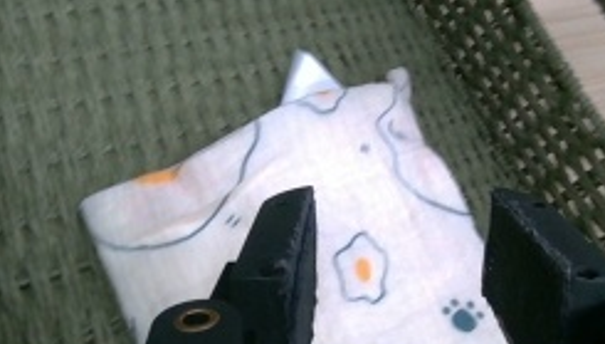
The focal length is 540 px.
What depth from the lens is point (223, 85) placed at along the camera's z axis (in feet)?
0.901

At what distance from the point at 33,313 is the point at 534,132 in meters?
0.233

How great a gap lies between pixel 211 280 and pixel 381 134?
10.1cm

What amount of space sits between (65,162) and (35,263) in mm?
45

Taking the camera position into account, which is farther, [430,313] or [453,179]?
[453,179]

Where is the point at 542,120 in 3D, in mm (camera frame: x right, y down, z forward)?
(116, -25, 251)

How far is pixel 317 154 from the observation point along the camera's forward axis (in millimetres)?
240

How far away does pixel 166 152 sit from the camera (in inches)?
9.89

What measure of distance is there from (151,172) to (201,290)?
0.208 feet

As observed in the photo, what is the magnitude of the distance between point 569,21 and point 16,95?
0.341 meters

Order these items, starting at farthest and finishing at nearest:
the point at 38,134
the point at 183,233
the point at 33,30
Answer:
the point at 33,30 → the point at 38,134 → the point at 183,233

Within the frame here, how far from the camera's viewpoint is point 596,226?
0.236 meters

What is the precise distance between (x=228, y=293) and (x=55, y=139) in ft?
0.639

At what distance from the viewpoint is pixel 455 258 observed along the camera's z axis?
235mm

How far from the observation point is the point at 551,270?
0.072 metres

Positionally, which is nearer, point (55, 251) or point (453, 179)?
point (55, 251)

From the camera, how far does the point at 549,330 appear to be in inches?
2.84

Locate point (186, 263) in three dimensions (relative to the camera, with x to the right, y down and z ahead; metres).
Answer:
(-0.045, 0.036, 0.213)

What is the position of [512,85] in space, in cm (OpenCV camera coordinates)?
(10.6, -4.4, 26.4)

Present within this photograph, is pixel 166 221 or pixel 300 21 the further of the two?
pixel 300 21

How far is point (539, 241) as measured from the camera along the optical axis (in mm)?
78

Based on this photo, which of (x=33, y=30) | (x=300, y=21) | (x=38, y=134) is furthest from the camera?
(x=300, y=21)

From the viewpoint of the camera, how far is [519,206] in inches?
3.55
